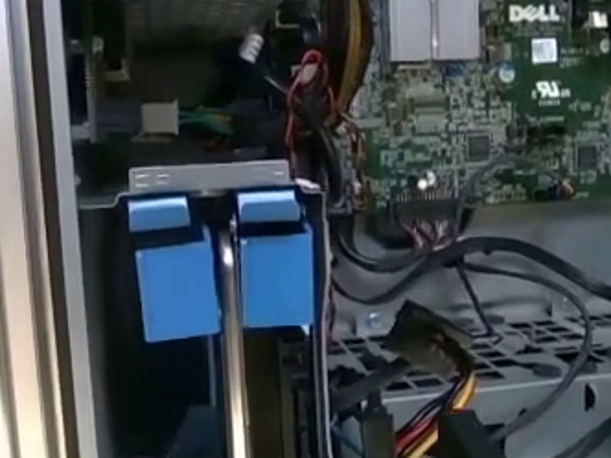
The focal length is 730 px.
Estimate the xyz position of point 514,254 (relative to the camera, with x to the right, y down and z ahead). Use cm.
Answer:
(10.9, 1.3, 38.4)

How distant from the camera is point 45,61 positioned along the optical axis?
0.178m

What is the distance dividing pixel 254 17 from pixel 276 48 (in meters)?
0.065

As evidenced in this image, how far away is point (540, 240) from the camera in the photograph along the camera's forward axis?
386 mm

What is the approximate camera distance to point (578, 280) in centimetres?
37.7

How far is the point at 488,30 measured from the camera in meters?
0.355

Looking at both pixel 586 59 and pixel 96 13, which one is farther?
pixel 586 59

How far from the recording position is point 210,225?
212mm

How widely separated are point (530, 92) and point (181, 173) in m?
0.226

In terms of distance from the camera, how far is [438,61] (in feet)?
1.155

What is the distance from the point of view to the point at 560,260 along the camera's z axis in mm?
381

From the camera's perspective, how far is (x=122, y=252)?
0.205 metres

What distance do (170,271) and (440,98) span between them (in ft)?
0.651

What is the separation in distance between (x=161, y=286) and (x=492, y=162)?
0.208 m

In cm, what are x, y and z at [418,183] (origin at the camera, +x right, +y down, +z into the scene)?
(5.4, -2.2, 34.8)

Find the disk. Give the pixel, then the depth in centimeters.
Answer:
(273, 376), 21.7 centimeters

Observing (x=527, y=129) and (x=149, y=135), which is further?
(x=527, y=129)

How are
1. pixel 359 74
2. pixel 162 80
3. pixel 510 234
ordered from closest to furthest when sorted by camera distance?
pixel 359 74 < pixel 162 80 < pixel 510 234
